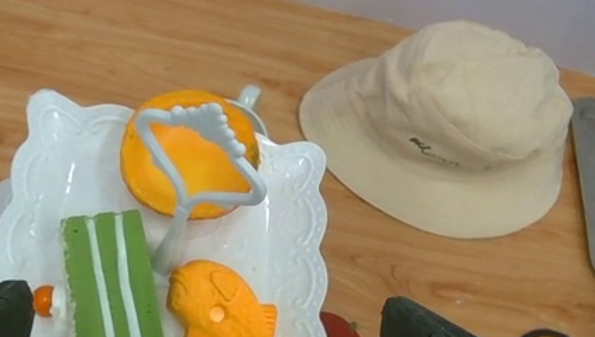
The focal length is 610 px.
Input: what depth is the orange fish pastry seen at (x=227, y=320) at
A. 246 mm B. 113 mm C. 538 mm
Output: A
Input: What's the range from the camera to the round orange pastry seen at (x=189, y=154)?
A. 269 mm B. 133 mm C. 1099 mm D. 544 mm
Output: A
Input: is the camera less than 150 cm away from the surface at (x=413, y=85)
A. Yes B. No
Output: A
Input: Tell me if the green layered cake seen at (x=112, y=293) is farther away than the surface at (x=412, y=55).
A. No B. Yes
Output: A
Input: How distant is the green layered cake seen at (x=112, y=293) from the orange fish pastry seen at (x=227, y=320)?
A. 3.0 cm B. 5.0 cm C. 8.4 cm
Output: B
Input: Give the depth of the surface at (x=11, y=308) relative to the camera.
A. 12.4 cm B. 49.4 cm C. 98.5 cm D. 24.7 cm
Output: A
